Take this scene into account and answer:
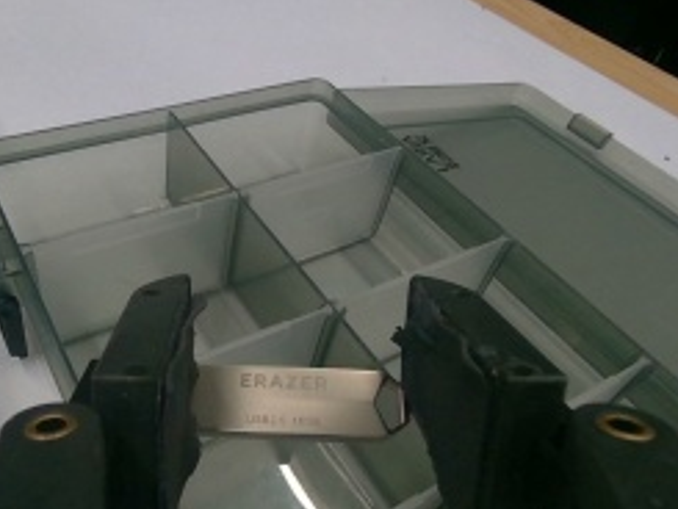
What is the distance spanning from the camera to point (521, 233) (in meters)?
0.253

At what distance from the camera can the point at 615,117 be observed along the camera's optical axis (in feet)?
1.142

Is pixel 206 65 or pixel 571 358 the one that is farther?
pixel 206 65

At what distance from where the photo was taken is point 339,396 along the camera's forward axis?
0.091 meters

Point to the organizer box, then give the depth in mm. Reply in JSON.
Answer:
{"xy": [81, 178], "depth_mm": 189}

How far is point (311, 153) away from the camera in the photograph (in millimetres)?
248

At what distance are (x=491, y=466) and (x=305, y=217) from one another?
0.137m

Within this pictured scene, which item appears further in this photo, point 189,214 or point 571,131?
point 571,131

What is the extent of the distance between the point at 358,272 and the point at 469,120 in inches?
4.83

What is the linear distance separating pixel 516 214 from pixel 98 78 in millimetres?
202

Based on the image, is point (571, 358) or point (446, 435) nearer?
point (446, 435)

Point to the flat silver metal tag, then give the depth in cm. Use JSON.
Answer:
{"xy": [291, 405], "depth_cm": 9.0}

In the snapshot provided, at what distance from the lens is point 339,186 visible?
0.661ft

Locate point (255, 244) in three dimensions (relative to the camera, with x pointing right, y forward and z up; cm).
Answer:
(-2.5, 17.5, 0.3)

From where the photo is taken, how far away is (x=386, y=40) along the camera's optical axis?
0.370m

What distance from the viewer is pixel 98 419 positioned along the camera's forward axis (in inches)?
2.50

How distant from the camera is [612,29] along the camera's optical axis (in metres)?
1.414

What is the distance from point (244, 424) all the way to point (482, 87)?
27.2 centimetres

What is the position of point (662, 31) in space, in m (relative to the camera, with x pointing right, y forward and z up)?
(0.775, 1.623, 0.539)
